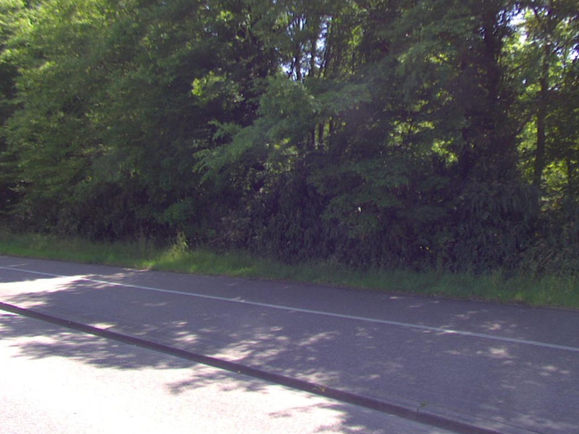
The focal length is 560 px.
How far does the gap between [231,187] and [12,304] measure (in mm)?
10703

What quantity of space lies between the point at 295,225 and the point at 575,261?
7.15 m

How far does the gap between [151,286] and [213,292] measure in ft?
6.85

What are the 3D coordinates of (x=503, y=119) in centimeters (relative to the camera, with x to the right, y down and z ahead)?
(527, -233, 1349)

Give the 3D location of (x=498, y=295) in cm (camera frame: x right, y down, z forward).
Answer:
(337, 124, 890)

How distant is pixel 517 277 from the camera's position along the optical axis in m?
11.0

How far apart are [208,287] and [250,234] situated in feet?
16.5

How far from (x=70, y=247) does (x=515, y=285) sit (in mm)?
15946

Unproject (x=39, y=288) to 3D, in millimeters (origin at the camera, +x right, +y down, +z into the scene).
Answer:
(-5518, 1535, 12589)

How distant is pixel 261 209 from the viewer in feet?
55.9

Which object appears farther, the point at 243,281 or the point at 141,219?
the point at 141,219

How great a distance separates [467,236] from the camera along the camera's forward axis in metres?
11.8

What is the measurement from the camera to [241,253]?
674 inches

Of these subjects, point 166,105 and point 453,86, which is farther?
point 166,105

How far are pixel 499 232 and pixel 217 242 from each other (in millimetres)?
9413

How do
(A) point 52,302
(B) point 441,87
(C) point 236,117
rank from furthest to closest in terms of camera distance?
(C) point 236,117 → (B) point 441,87 → (A) point 52,302

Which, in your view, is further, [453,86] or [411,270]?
[411,270]

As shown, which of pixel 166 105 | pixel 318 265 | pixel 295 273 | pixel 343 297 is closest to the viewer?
pixel 343 297

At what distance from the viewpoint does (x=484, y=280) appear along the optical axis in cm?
1085

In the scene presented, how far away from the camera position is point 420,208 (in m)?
11.9

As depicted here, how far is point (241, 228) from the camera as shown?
17355mm

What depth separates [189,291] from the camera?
1135cm

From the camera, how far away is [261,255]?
1578 cm
